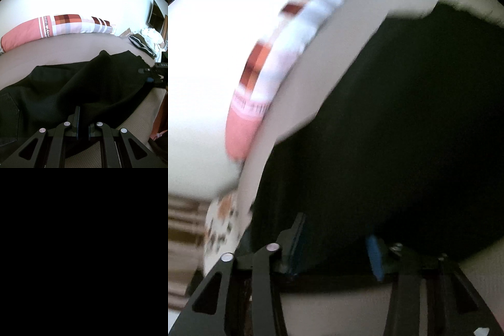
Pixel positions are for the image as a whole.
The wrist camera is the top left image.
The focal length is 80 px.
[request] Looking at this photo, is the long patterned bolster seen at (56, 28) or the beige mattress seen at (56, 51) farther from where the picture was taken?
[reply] The long patterned bolster.
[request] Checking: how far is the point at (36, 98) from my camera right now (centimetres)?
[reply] Approximately 14.7 centimetres.
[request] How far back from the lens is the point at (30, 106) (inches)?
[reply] Approximately 5.2 inches.
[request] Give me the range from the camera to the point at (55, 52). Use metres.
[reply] Approximately 0.292 metres.
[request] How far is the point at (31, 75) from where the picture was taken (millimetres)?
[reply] Approximately 182 millimetres.
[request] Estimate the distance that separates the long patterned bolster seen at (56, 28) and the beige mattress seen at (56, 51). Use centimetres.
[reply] Approximately 22.8 centimetres.
